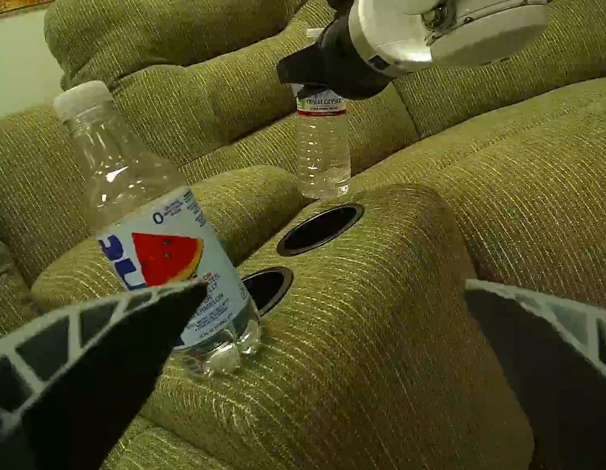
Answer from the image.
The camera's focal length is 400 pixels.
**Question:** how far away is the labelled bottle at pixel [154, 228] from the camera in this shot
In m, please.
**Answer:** 0.238 metres

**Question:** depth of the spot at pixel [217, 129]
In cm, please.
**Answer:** 83.0 centimetres

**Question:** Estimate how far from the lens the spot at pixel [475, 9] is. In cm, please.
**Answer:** 19.0 centimetres

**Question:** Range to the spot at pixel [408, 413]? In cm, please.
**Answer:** 33.1 centimetres

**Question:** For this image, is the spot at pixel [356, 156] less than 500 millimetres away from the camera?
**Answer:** No

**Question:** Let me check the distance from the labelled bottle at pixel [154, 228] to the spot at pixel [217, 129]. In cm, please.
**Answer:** 63.8 centimetres

